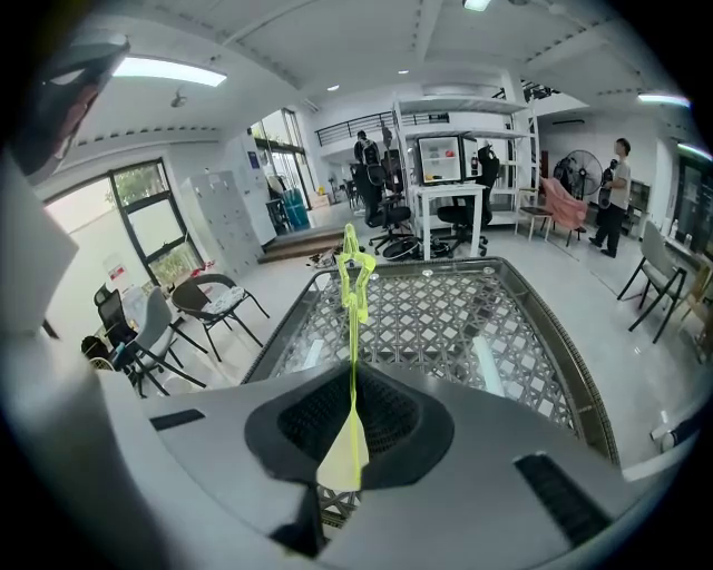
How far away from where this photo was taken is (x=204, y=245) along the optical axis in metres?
2.10

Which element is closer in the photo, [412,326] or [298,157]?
[412,326]

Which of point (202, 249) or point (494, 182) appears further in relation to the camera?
point (202, 249)

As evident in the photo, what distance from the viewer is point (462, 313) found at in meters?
0.32

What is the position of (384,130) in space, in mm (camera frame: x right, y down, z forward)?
(362, -1954, 1729)

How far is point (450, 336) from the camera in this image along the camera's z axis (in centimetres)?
28.9

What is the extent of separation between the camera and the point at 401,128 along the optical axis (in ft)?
5.00

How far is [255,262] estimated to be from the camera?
2868 millimetres

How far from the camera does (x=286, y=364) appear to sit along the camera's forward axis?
0.31 metres

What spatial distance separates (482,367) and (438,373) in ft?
0.25

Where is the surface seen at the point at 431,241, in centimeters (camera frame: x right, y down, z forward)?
(86.4, -46.9, 182.1)

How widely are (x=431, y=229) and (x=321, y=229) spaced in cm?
196.2

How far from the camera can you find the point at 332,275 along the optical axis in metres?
0.56

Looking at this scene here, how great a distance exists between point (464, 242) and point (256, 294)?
8.363 feet

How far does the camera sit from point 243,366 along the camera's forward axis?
3.508 ft

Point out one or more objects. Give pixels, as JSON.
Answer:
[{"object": "yellow-green star stick", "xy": [353, 335]}]

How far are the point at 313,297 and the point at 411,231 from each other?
225.4 cm

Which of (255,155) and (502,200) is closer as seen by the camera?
(502,200)
